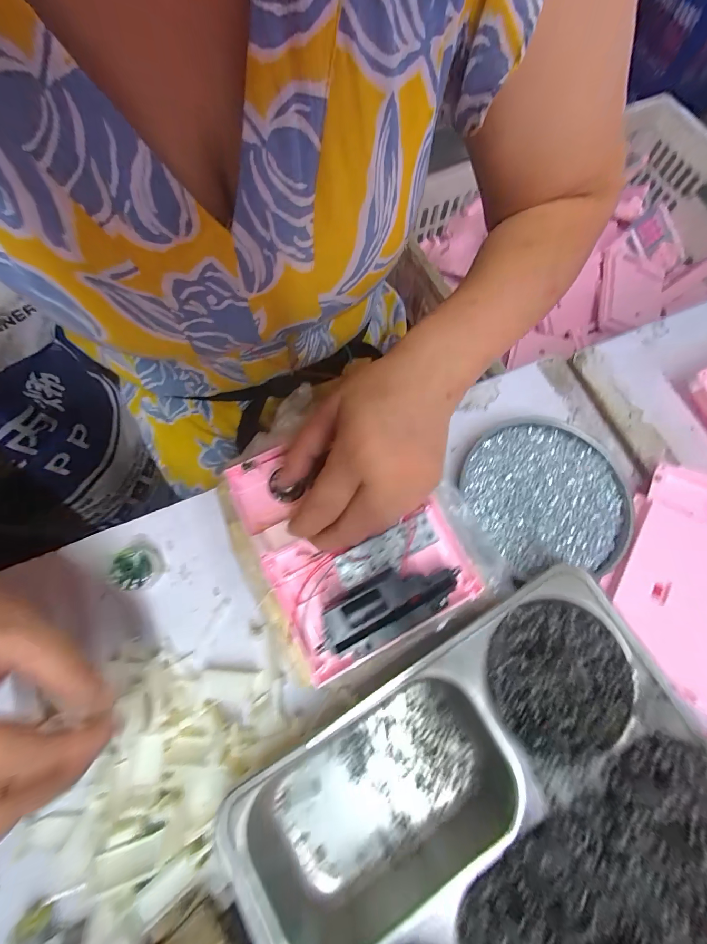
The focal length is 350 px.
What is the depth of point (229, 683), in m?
0.249
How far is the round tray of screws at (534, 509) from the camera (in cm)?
29.2
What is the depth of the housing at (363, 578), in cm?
26.1
